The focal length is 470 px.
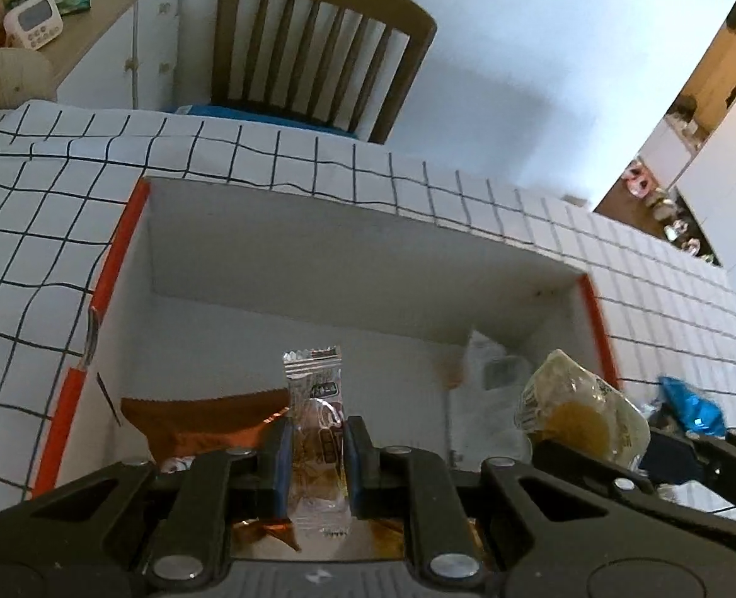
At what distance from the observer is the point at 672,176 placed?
226.7 cm

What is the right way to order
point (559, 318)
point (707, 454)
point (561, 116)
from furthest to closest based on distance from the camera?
point (561, 116) → point (559, 318) → point (707, 454)

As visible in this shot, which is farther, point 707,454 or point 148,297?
point 148,297

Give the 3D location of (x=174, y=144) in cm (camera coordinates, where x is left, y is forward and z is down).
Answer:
(16.7, 37.4, -13.8)

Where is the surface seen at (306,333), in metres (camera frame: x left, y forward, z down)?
(0.041, 0.315, 0.023)

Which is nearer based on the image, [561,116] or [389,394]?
[389,394]

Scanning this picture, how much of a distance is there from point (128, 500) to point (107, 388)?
0.506 ft

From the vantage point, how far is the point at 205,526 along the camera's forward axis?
0.065m

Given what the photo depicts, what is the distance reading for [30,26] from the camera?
35.7 centimetres

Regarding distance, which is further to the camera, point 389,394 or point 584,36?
point 584,36

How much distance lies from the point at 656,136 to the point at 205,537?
3.120 metres

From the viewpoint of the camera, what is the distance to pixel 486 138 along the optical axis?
116.9 cm

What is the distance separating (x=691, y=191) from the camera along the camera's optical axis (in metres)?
2.125

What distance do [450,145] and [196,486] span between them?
48.11 inches

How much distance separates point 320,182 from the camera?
16.10 inches

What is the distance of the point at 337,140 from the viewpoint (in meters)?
0.454

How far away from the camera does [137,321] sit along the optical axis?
24.8cm

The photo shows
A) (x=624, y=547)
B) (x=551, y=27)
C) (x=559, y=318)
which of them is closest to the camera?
(x=624, y=547)

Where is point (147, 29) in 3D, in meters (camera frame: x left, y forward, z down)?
(0.353, 0.633, -0.457)

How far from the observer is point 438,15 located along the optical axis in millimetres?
894

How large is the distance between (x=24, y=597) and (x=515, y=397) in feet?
0.964

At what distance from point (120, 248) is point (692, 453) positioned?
26.5 centimetres

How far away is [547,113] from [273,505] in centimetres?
124.7
